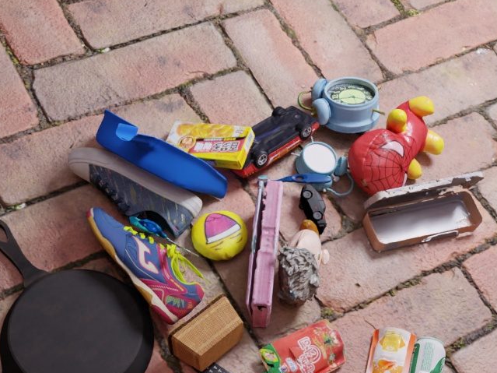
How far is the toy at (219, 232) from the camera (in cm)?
118.8
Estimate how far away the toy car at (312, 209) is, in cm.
124.3
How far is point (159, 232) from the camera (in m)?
1.12
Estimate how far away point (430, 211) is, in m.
1.21
